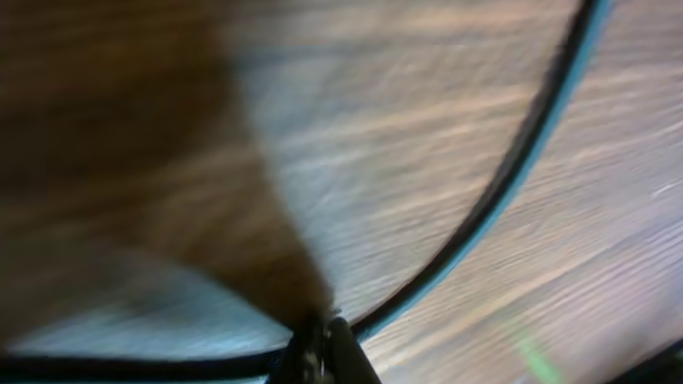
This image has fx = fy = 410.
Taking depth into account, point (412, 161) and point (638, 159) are 3 inches apart.
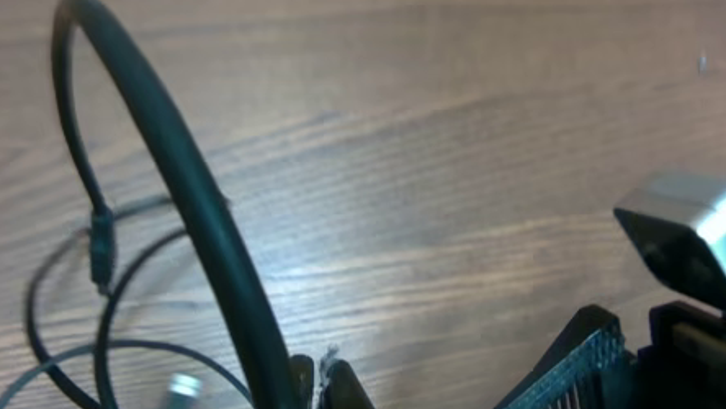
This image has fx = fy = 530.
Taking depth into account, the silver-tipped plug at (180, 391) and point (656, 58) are 21 inches apart.
